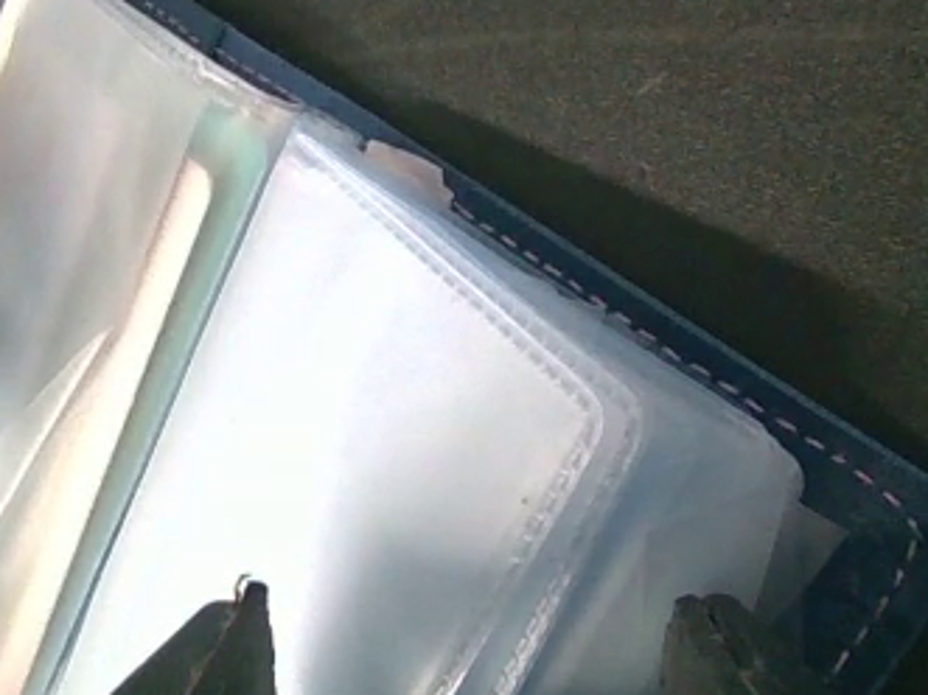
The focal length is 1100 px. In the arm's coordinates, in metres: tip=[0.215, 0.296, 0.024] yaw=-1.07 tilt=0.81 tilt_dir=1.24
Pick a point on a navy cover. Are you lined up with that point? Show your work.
Navy cover: at (901, 550)
Where the gripper would land, going straight down: (469, 657)
Error right in the image ≈ 0.033 m
Error up in the image ≈ 0.010 m
Image right, in the arm's axes = (cos(yaw), sin(yaw)) = (cos(-1.07), sin(-1.07)) = (0.480, -0.877)
Image up, in the arm's axes = (-sin(yaw), cos(yaw)) = (0.877, 0.480)
Move = error right × image right + error up × image up = 0.033 × (0.480, -0.877) + 0.010 × (0.877, 0.480) = (0.025, -0.024) m
New position = tip + move = (0.215, 0.296) + (0.025, -0.024) = (0.240, 0.272) m
Length of the move = √(0.025² + (-0.024)²) = 0.035 m
Lined up (within 0.02 m)? 0.035 ≥ 0.02, so no
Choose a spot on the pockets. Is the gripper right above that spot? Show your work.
Pockets: at (363, 469)
Where the gripper would land, going straight down: (469, 657)
Error right in the image ≈ -0.010 m
Error up in the image ≈ 0.016 m
Image right, in the arm's axes = (cos(yaw), sin(yaw)) = (cos(-1.07), sin(-1.07)) = (0.480, -0.877)
Image up, in the arm's axes = (-sin(yaw), cos(yaw)) = (0.877, 0.480)
Move = error right × image right + error up × image up = -0.010 × (0.480, -0.877) + 0.016 × (0.877, 0.480) = (0.009, 0.016) m
New position = tip + move = (0.215, 0.296) + (0.009, 0.016) = (0.224, 0.312) m
Length of the move = √(0.009² + 0.016²) = 0.018 m
Lined up (within 0.02 m)? 0.018 < 0.02, so yes
